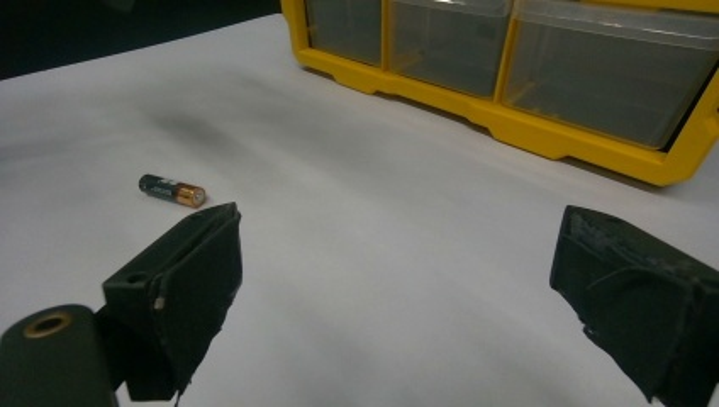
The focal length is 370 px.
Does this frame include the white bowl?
No

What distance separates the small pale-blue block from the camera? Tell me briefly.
This photo doesn't show any small pale-blue block.

